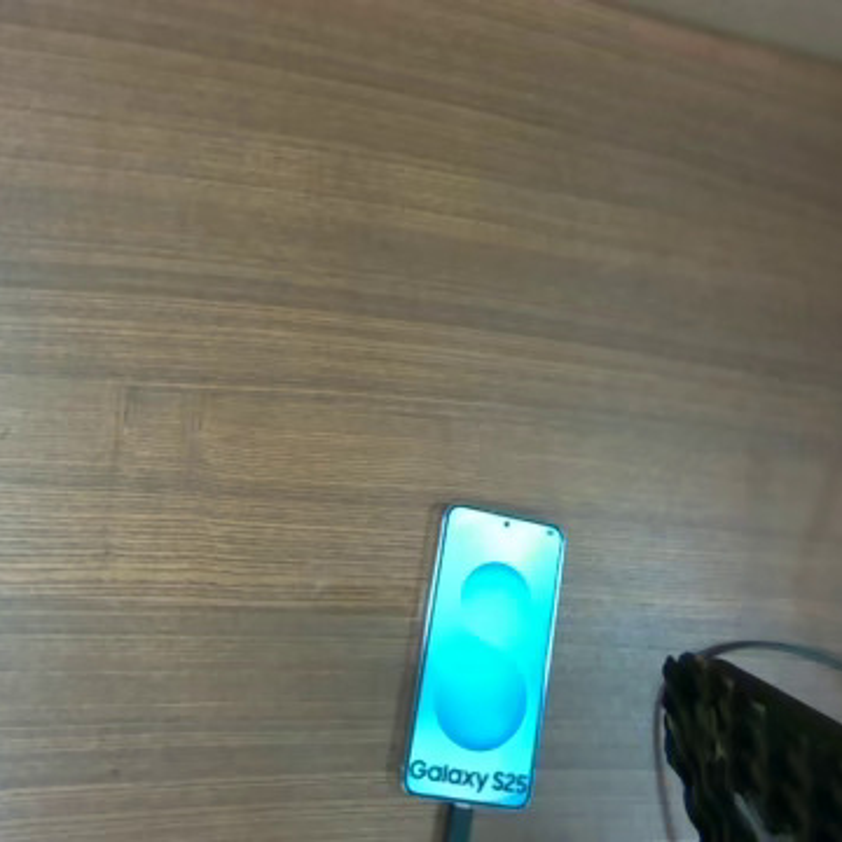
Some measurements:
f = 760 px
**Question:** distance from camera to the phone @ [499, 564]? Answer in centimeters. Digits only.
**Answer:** 40.0

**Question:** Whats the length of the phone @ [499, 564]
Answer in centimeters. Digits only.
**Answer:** 14.4

